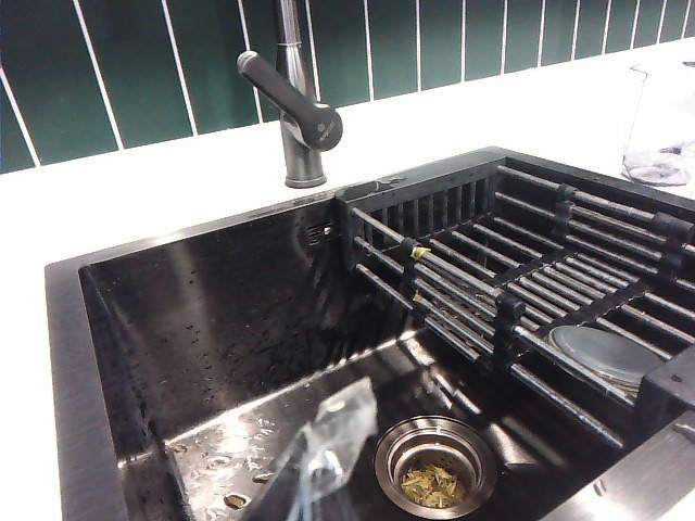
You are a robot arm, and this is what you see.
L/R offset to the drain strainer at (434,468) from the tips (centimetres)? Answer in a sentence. The TCP must translate sideways to align with the drain strainer at (434,468), by 7.9 centimetres to the right.
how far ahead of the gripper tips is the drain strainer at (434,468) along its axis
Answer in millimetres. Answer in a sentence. Ignoring sideways offset, the drain strainer at (434,468) is ahead of the fingertips along the gripper's pointing direction by 243 millimetres.
